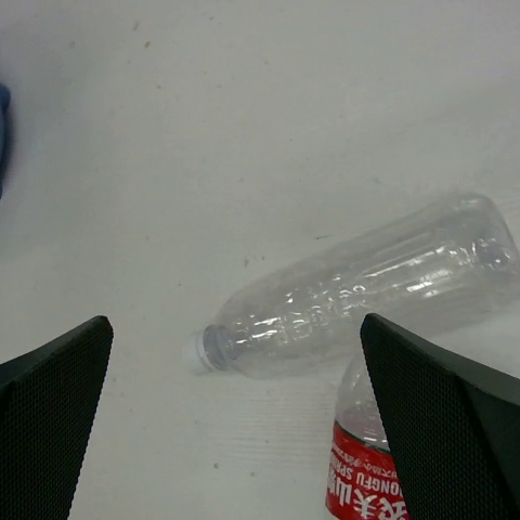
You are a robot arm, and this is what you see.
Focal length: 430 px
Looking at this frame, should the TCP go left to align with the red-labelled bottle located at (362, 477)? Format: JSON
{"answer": false}
